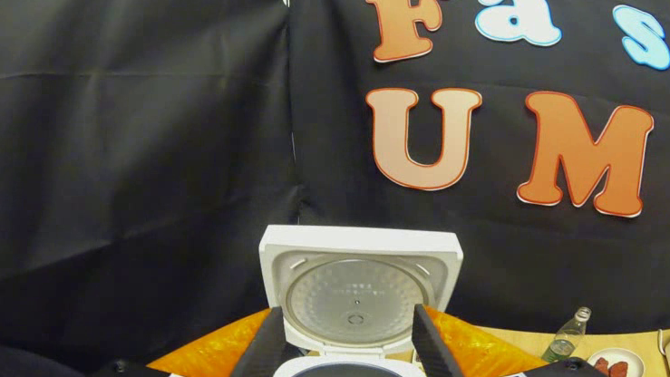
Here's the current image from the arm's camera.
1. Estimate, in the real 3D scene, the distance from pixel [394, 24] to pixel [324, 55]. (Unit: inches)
Roughly 11.6 in
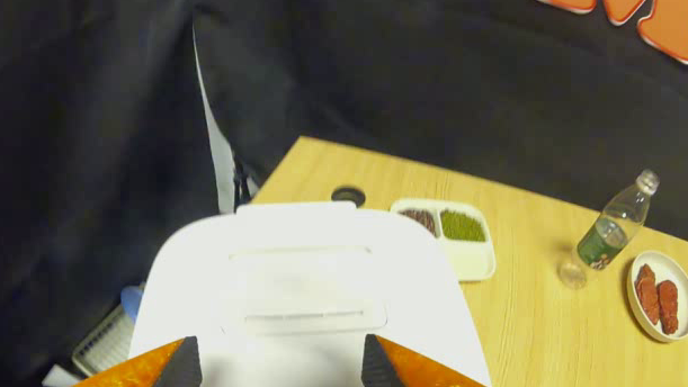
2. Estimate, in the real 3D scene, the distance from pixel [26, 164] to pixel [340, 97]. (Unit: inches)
Roughly 26.4 in
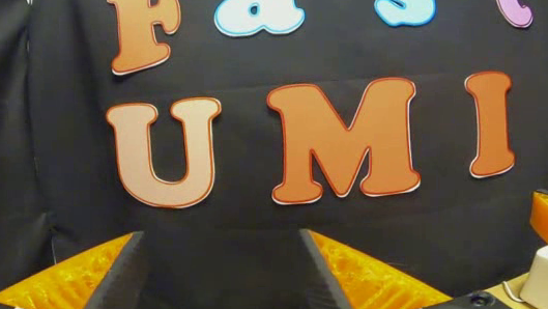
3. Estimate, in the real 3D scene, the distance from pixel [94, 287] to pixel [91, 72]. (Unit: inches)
Roughly 38.2 in
